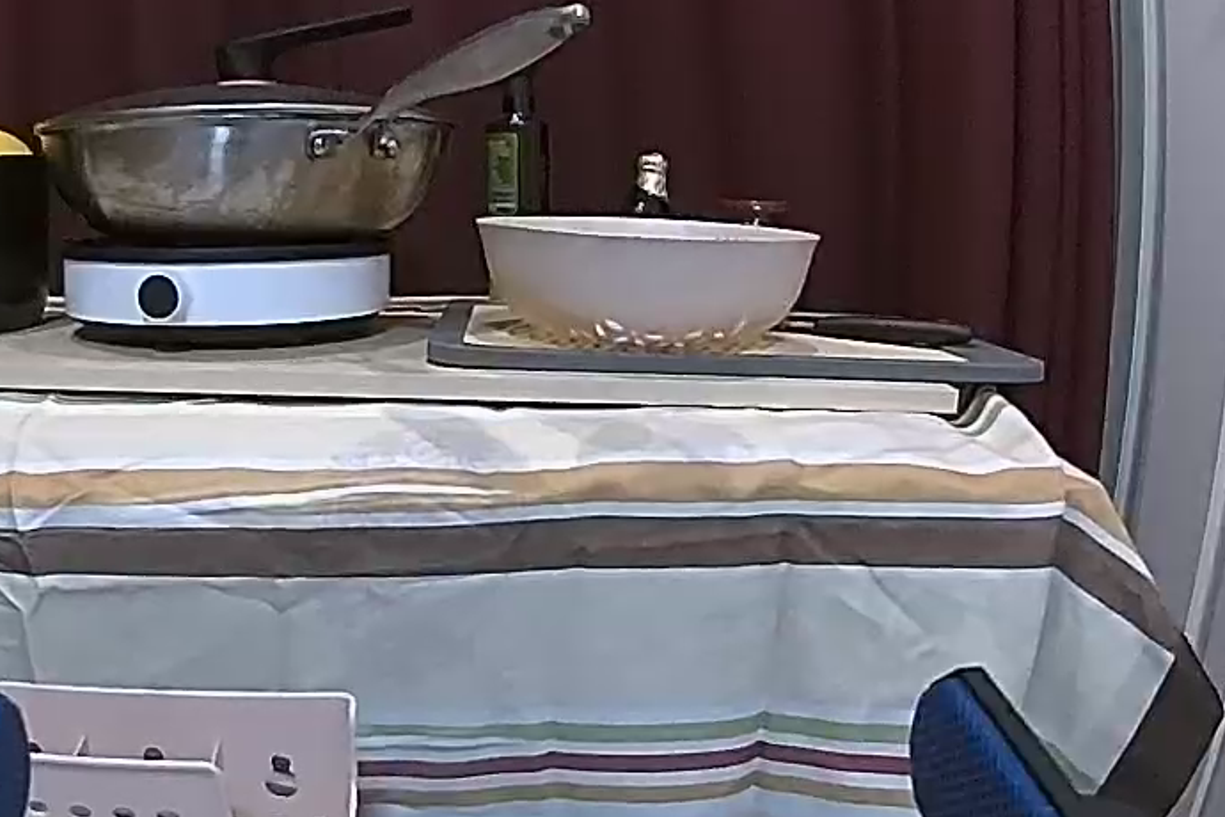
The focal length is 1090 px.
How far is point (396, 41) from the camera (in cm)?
105.8
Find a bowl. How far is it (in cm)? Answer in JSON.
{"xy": [648, 285], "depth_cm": 65.3}
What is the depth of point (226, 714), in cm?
46.2
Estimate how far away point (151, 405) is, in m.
0.671
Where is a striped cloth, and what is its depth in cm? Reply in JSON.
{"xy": [618, 645], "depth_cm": 60.3}
